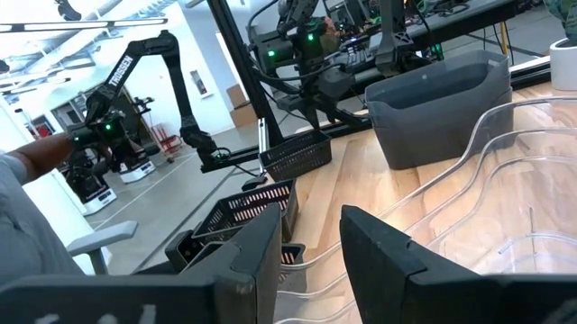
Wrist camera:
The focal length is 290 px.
**Question:** With the spot at pixel (342,180) as zero, what's the depth of the spot at pixel (50,46)?
**Answer:** 11.2 ft

**Question:** hey which is further back, the spot at pixel (212,118) or the spot at pixel (131,256)
**Answer:** the spot at pixel (212,118)

**Question:** How far away from the viewer does the spot at pixel (17,49) sit?
**Answer:** 12.2 ft

